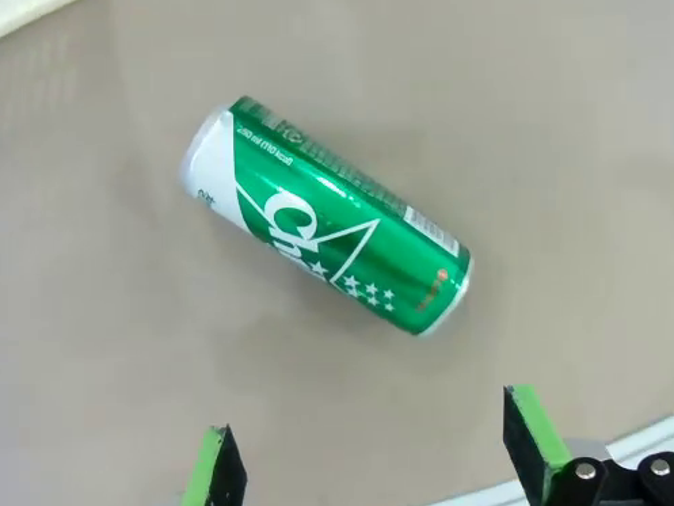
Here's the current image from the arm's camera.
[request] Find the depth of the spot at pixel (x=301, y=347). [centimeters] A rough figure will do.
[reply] It's roughly 28 cm from the lens.
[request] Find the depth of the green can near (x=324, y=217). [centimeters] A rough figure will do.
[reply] It's roughly 21 cm from the lens.
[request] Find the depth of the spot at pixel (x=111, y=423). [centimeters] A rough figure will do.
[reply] It's roughly 28 cm from the lens.
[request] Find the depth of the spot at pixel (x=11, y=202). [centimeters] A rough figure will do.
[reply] It's roughly 25 cm from the lens.
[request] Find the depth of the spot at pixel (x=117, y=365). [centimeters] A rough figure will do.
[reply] It's roughly 27 cm from the lens.
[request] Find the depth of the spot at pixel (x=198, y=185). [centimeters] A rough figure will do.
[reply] It's roughly 21 cm from the lens.
